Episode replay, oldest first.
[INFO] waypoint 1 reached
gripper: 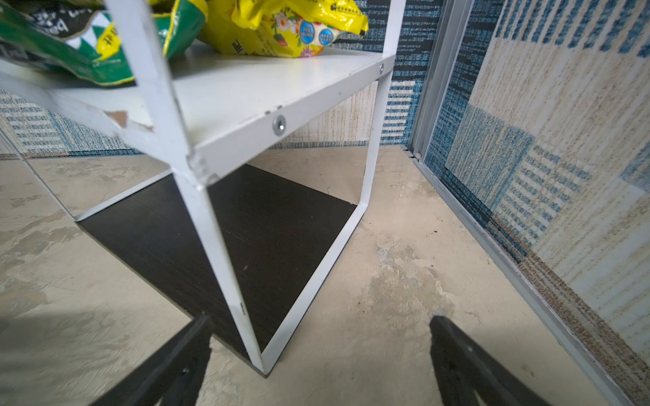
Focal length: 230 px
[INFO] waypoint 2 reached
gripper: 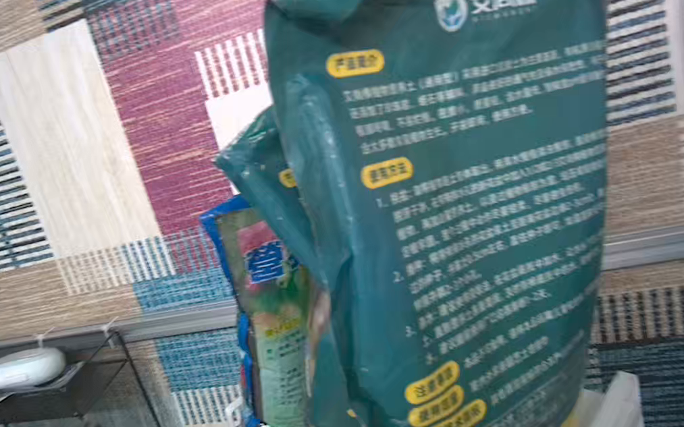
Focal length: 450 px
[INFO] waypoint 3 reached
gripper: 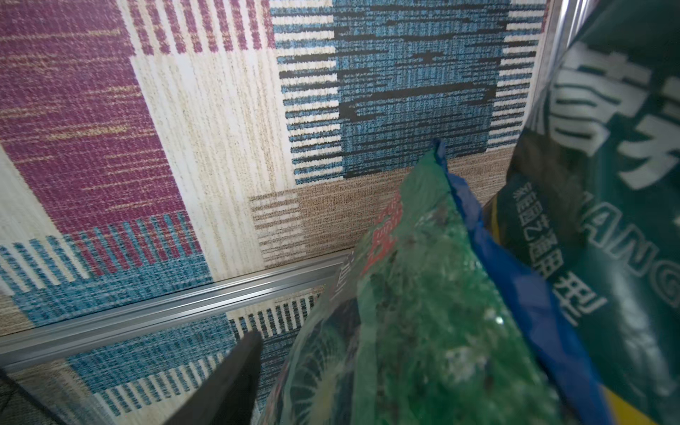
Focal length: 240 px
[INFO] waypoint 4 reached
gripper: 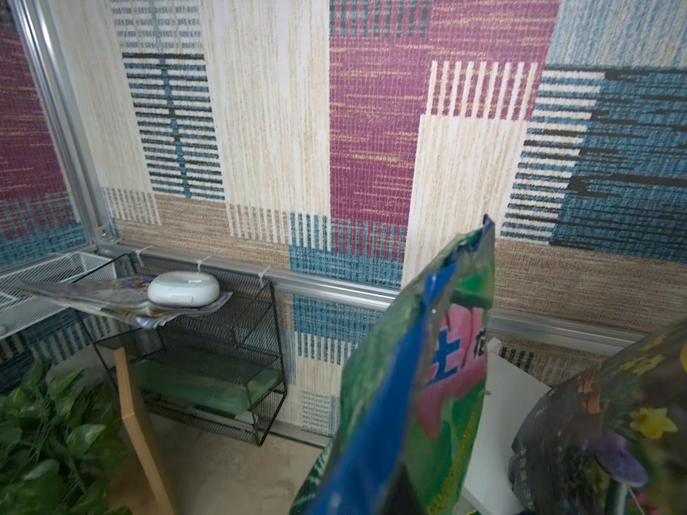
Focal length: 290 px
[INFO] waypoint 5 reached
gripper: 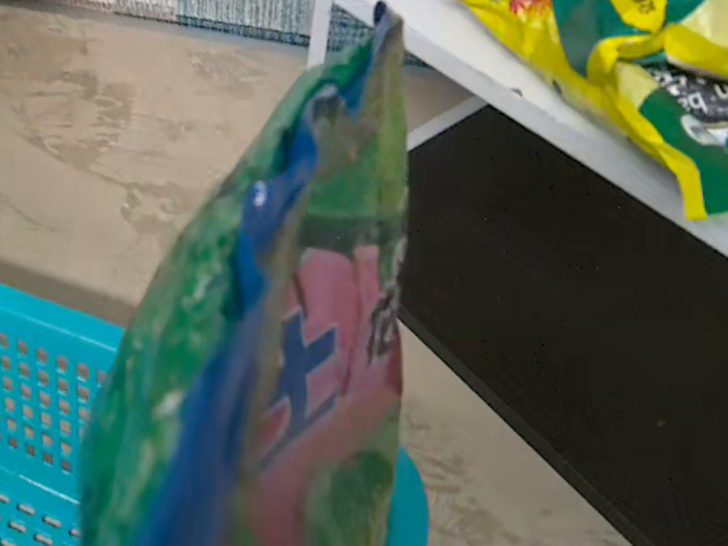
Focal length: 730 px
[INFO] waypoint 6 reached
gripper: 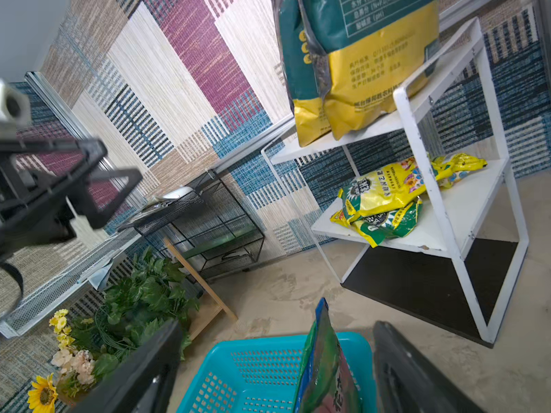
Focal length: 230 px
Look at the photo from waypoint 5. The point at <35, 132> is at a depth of 539 mm.
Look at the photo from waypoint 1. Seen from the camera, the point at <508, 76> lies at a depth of 302 mm.
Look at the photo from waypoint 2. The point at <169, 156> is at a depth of 629 mm.
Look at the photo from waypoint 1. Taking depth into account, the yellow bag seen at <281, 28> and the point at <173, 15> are 68 mm apart.
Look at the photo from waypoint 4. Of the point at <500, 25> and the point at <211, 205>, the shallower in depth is the point at <500, 25>.
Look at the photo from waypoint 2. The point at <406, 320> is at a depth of 204 mm.
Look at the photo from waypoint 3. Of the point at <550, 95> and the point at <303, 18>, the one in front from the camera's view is the point at <550, 95>.
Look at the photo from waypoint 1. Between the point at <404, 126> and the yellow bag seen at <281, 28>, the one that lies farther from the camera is the point at <404, 126>.
